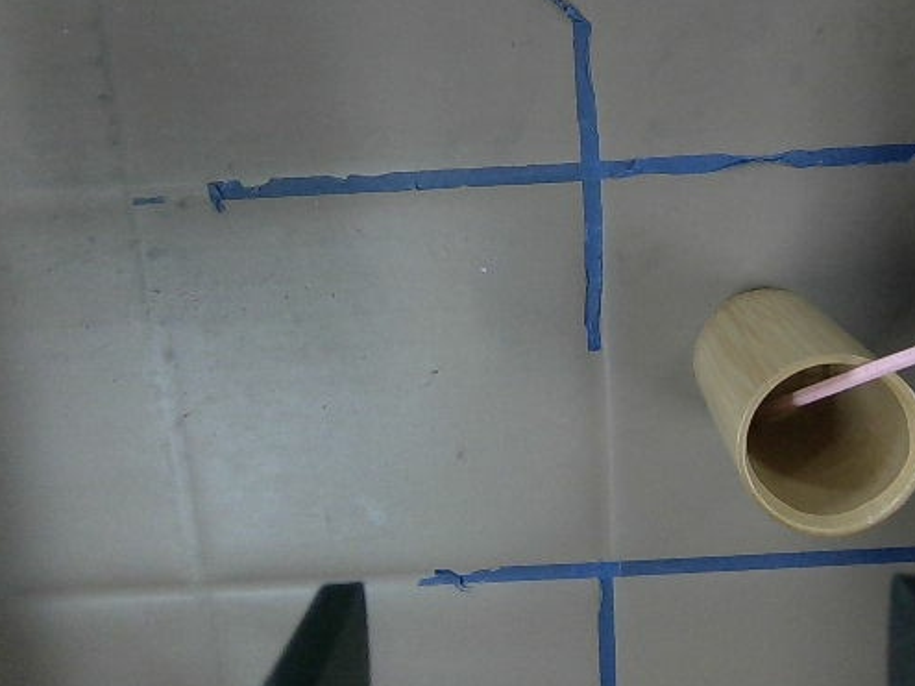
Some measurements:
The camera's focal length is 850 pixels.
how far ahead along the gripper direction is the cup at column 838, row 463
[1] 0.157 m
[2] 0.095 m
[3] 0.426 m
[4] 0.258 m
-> 4
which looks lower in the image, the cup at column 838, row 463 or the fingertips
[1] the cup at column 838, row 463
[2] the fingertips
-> 2
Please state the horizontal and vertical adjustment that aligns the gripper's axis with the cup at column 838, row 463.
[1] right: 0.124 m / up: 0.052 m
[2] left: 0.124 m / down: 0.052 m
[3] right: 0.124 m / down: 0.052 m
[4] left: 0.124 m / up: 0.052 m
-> 3
